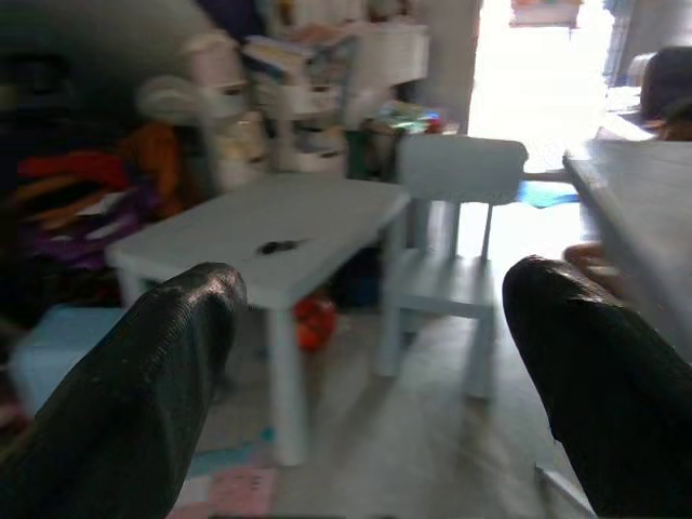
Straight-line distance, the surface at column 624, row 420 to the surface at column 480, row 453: 102.3 centimetres.
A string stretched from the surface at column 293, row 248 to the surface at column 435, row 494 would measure 58.6 centimetres.
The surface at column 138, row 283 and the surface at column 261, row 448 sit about 46.2 centimetres from each other.
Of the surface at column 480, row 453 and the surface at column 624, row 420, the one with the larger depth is the surface at column 480, row 453.
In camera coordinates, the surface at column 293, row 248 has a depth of 94.3 centimetres.
